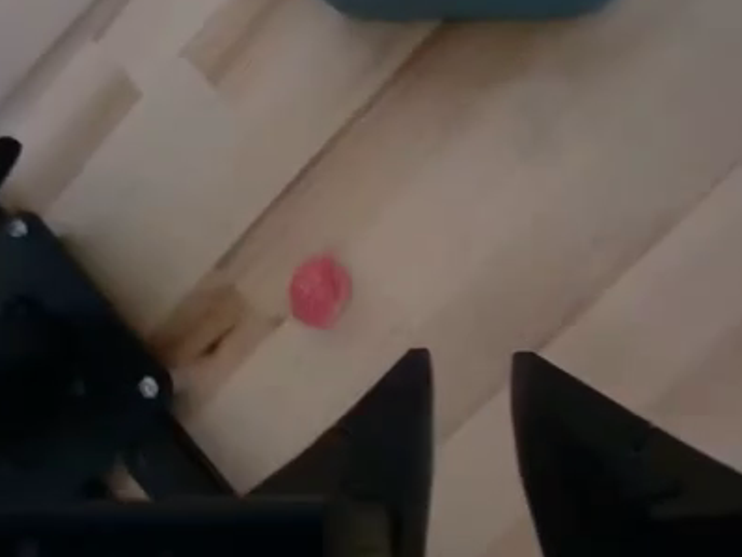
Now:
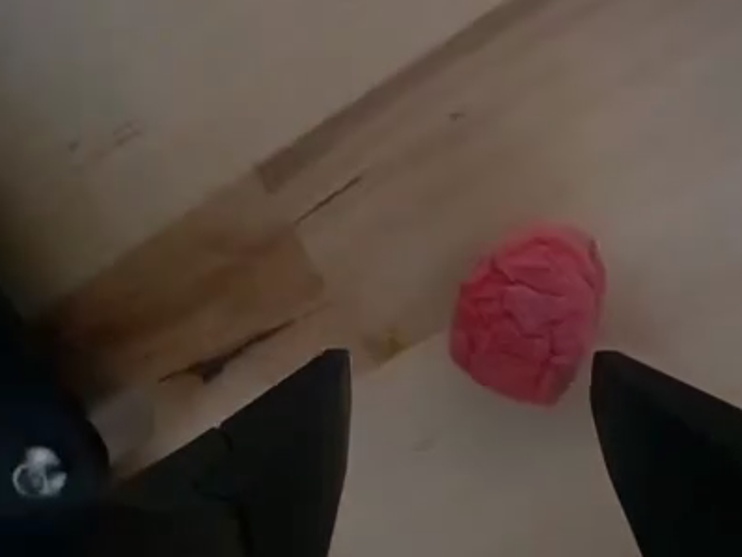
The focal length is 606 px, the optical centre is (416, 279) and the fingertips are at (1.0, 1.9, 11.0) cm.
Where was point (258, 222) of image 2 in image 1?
[220, 284]
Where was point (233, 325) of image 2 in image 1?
[217, 327]
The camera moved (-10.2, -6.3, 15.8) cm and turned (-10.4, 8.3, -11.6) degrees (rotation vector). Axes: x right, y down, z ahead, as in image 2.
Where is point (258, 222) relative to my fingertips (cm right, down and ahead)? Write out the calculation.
Match in image 1: (220, 284)
Lens distortion: small
With the camera's turn undone = (220, 284) rotated by (10.4, -8.3, 11.6) degrees = (127, 118)
Disparity in x = 127 - 258 = -131 px
Pixels from centre = 127 - 416 = -289 px
Depth = (focal length * move right - pixels from centre * move ahead) / disparity = (606 * (-10.2) - (-289) * 15.8) / (-131) = (-6181.2 - (-4566.2)) / (-131) = -1615 / (-131) = 12.3 cm
Right of the camera = (x - centre x) * depth / focal length = (258 - 416) * 12.3 / 606 = -3.2 cm
Down from the camera = (y - centre y) * depth / focal length = (222 - 279) * 12.3 / 606 = -1.2 cm
Offset = (right, down, depth) - fingertips = (-3.2, -1.2, 12.3) - (1.0, 1.9, 11.0) = (-4.2, -3.1, 1.3) cm
If I closed now, would that point be between the fingertips? no
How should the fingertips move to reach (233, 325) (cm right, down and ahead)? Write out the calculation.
Match in image 1: (217, 327)
Lens distortion: small
With the camera's turn undone = (217, 327) rotated by (10.4, -8.3, 11.6) degrees = (118, 163)
Disparity in y = 163 - 325 = -162 px
Pixels from centre = 163 - 279 = -116 px
Depth = (focal length * move down - pixels from centre * move ahead) / disparity = (606 * (-6.3) - (-116) * 15.8) / (-162) = (-3817.8 - (-1832.8)) / (-162) = -1985 / (-162) = 12.3 cm
Right of the camera = (x - centre x) * depth / focal length = (233 - 416) * 12.3 / 606 = -3.7 cm
Down from the camera = (y - centre y) * depth / focal length = (325 - 279) * 12.3 / 606 = 0.9 cm
Offset = (right, down, depth) - fingertips = (-3.7, 0.9, 12.3) - (1.0, 1.9, 11.0) = (-4.7, -1.0, 1.3) cm
If I closed now, would that point be between the fingertips? no
